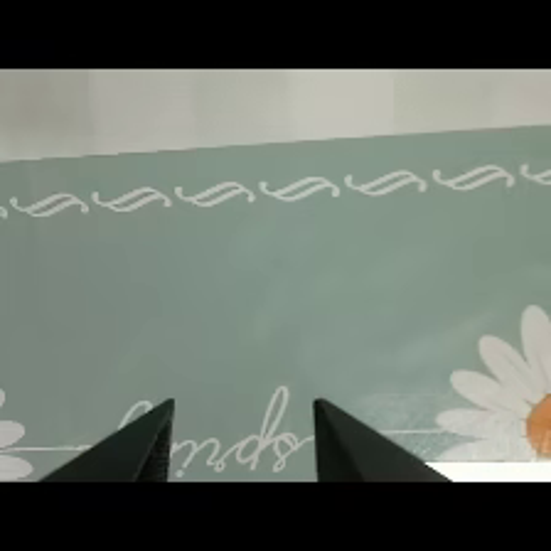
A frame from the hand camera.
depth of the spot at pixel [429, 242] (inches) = 9.4
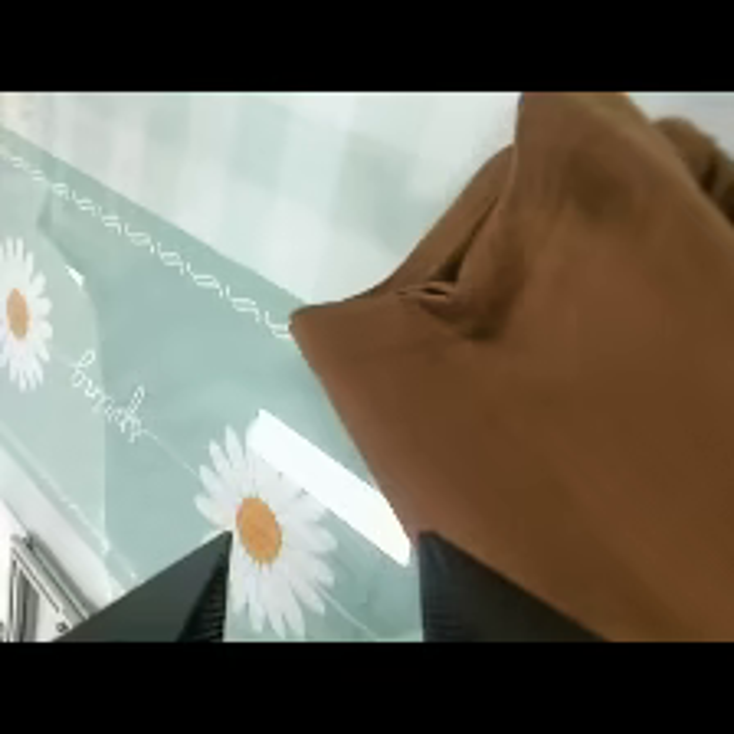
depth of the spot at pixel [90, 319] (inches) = 20.7
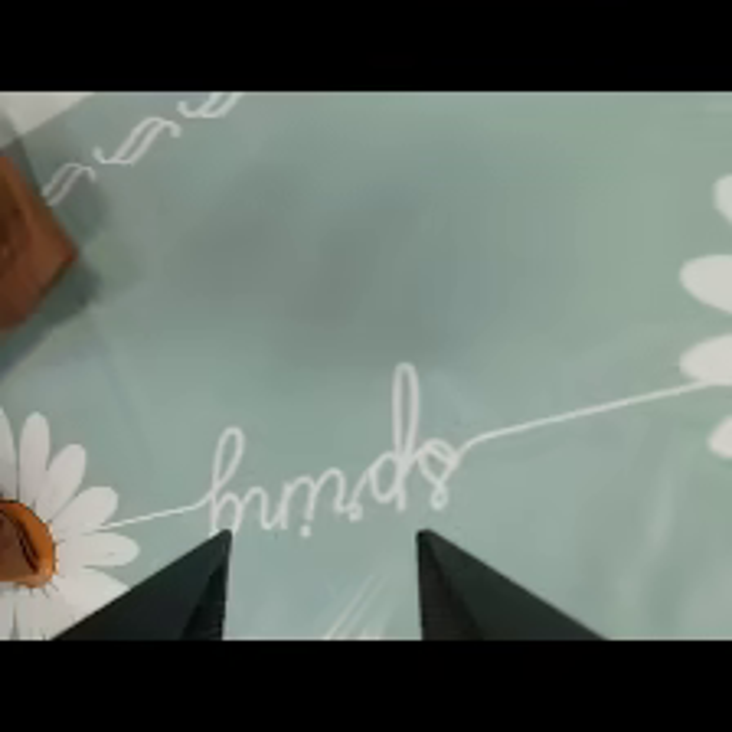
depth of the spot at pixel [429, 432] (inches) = 8.7
